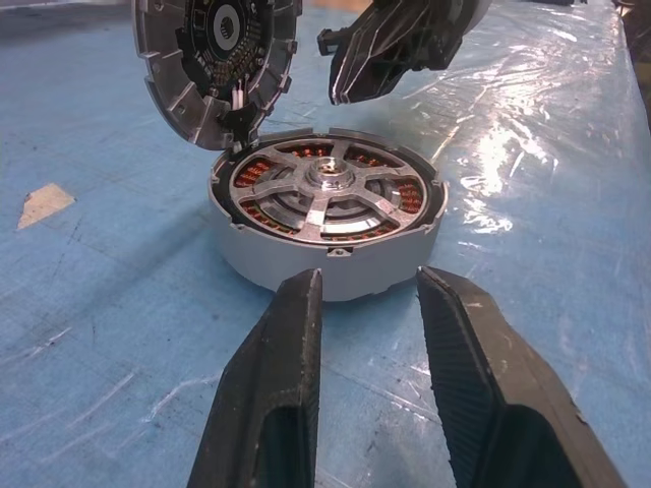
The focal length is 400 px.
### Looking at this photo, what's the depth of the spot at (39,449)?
10.9 cm.

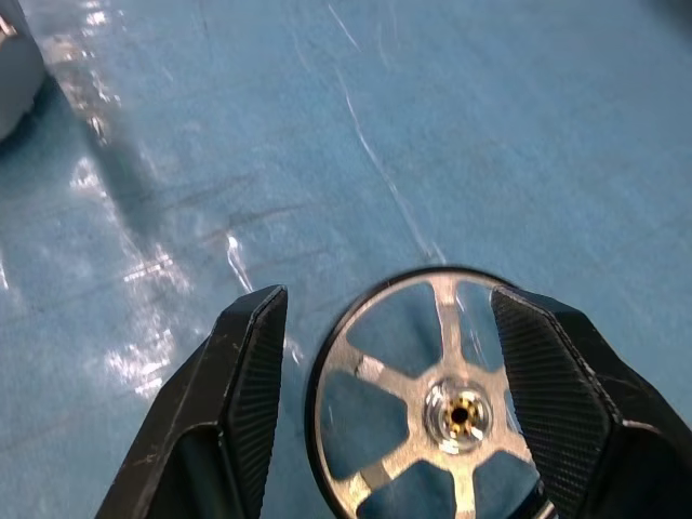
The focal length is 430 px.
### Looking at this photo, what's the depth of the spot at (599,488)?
6.5 cm.

